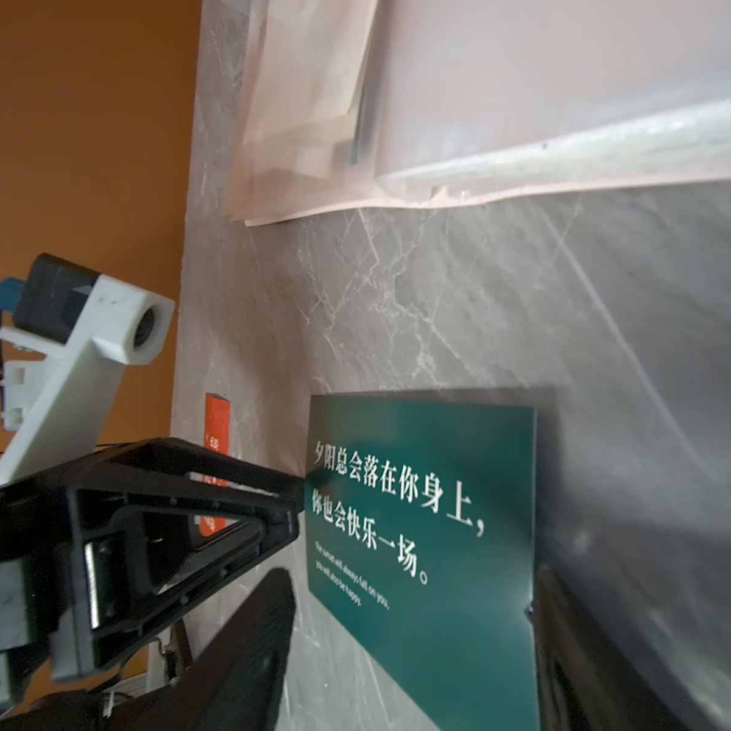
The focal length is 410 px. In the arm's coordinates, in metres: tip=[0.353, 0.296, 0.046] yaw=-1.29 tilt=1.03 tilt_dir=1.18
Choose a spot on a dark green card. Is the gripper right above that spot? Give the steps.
Dark green card: pixel (419, 501)
Where the gripper would land: (497, 561)
Offset right in the image ≈ -0.034 m
Offset up in the image ≈ 0.010 m
Image right, in the arm's axes = (cos(yaw), sin(yaw)) = (cos(-1.29), sin(-1.29)) = (0.277, -0.961)
Image up, in the arm's axes = (-sin(yaw), cos(yaw)) = (0.961, 0.277)
Move = offset right × image right + offset up × image up = -0.034 × (0.277, -0.961) + 0.010 × (0.961, 0.277) = (0.000, 0.035) m
New position = tip + move = (0.353, 0.296) + (0.000, 0.035) = (0.353, 0.331) m
Distance to move = √(0.000² + 0.035²) = 0.035 m
Lined up (within 0.02 m)? 0.035 ≥ 0.02, so no
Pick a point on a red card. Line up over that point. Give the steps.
Red card: pixel (216, 427)
Where the gripper would land: (497, 561)
Offset right in the image ≈ -0.323 m
Offset up in the image ≈ 0.018 m
Image right, in the arm's axes = (cos(yaw), sin(yaw)) = (cos(-1.29), sin(-1.29)) = (0.277, -0.961)
Image up, in the arm's axes = (-sin(yaw), cos(yaw)) = (0.961, 0.277)
Move = offset right × image right + offset up × image up = -0.323 × (0.277, -0.961) + 0.018 × (0.961, 0.277) = (-0.072, 0.315) m
New position = tip + move = (0.353, 0.296) + (-0.072, 0.315) = (0.281, 0.611) m
Distance to move = √((-0.072)² + 0.315²) = 0.323 m
Lined up before the move (within 0.02 m)? 0.323 ≥ 0.02, so no
